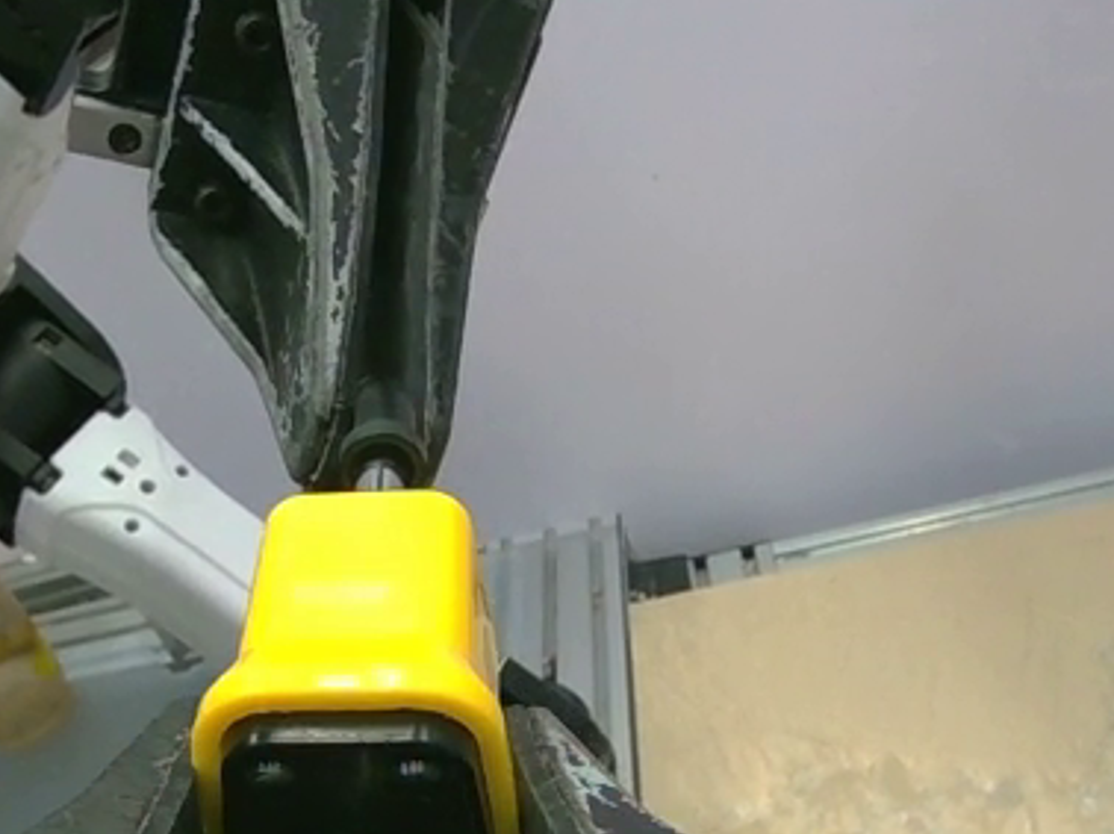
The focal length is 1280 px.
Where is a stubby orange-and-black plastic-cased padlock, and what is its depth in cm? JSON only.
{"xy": [352, 755], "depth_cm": 11.6}
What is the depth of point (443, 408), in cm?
17.4
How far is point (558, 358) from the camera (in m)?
0.757
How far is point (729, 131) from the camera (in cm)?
66.4
